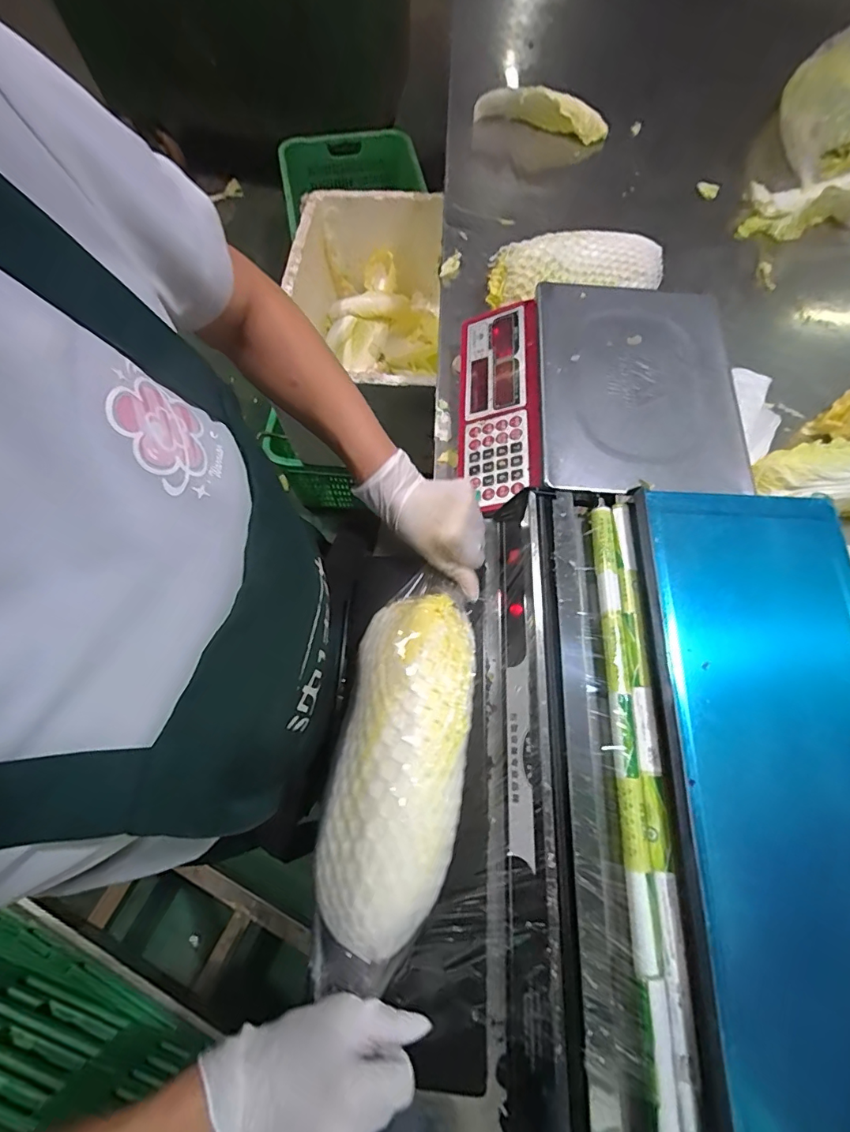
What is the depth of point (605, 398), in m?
0.538
